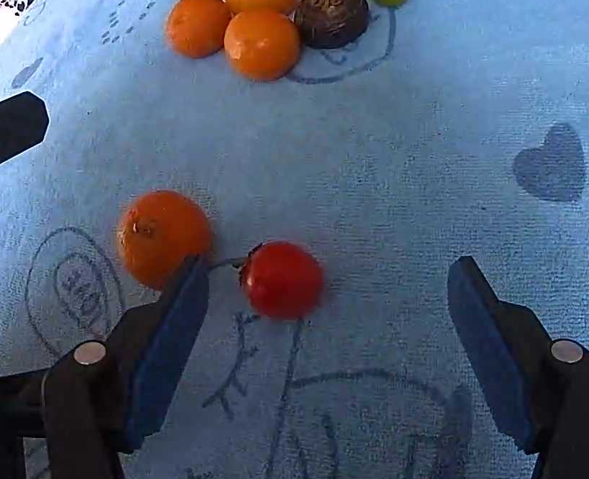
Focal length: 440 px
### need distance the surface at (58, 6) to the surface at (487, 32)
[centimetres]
I get 40.3 cm.

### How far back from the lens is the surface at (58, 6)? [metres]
I'd say 0.358 m.

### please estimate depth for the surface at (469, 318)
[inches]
I'd estimate 3.9 in.

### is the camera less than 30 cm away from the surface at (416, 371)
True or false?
true

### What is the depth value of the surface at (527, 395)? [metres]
Close to 0.069 m.

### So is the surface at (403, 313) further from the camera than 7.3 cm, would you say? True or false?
true

